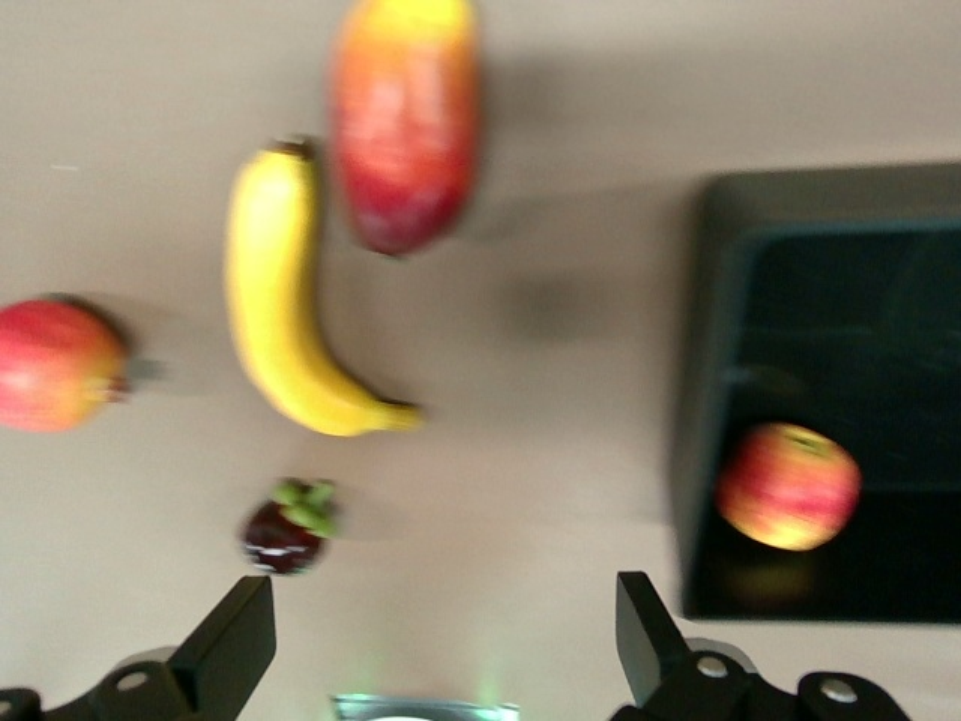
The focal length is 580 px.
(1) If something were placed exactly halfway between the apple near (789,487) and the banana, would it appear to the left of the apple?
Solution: yes
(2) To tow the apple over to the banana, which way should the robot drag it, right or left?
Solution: left
